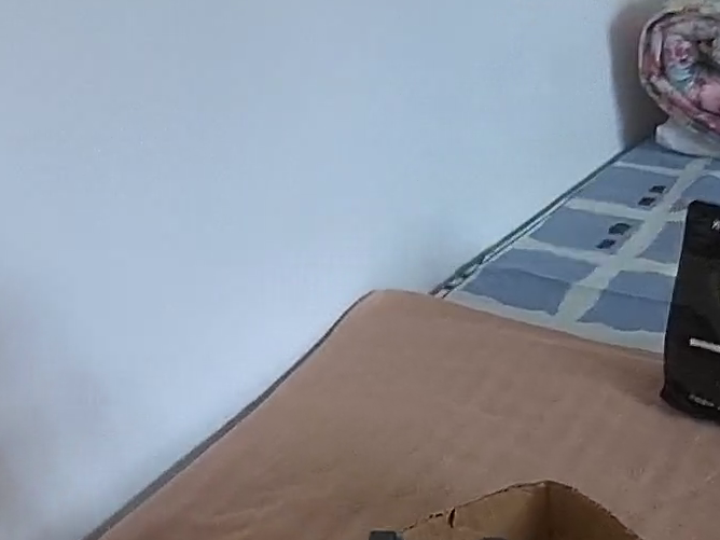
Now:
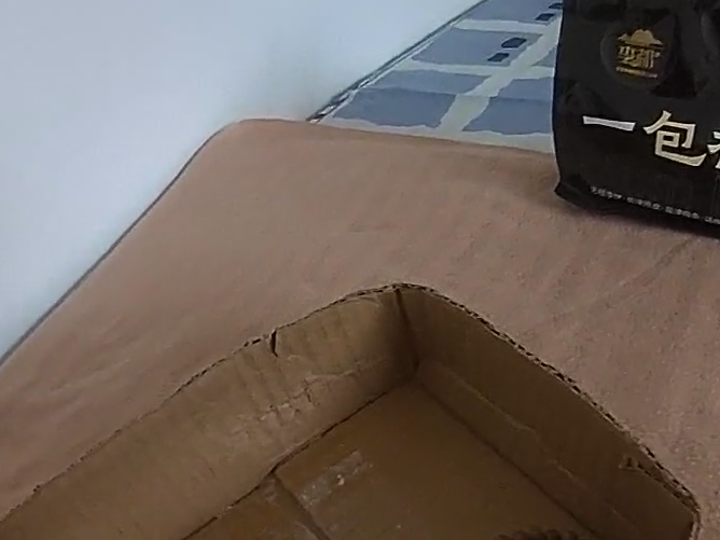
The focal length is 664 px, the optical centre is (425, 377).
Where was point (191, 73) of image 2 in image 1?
[347, 241]
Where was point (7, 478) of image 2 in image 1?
out of view
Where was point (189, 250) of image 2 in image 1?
[343, 407]
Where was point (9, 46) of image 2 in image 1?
[200, 202]
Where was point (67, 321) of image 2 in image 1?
[230, 454]
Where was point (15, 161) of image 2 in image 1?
[196, 305]
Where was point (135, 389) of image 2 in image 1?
[302, 527]
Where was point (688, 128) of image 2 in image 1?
out of view
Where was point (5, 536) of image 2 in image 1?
out of view
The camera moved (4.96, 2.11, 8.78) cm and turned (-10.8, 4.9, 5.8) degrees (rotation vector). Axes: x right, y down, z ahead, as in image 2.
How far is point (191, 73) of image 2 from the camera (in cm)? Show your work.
In image 1: (347, 241)
Lens distortion: too large to triangulate
Depth by eye ≈ 47.6 cm
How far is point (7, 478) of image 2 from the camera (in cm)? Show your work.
In image 1: out of view, so can't triangulate
Depth by eye ≈ 31.3 cm
